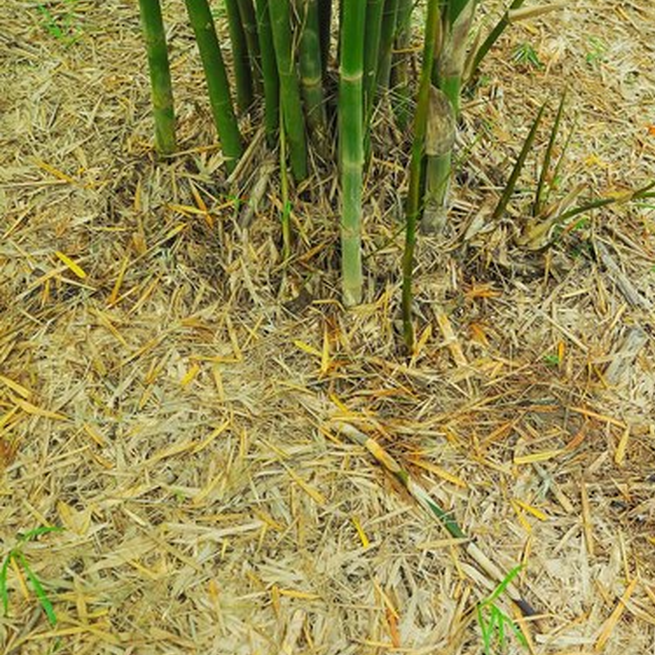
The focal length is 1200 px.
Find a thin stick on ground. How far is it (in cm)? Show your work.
Position in the image: (435, 512)
Edges: (341, 420), (535, 615)
Size in pixels = √((535 - 341)² + (615 - 420)²) = 275 px
Actual size ≈ 46.4 cm
Distance = focal length × actual size / size in pixels = 1200 × 46.4 / 275 = 202.5 cm
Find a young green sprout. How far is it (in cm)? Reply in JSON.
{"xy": [496, 619], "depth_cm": 192.8}
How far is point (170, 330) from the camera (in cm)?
220.9
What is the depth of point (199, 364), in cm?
216.8
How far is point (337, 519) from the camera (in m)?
2.017
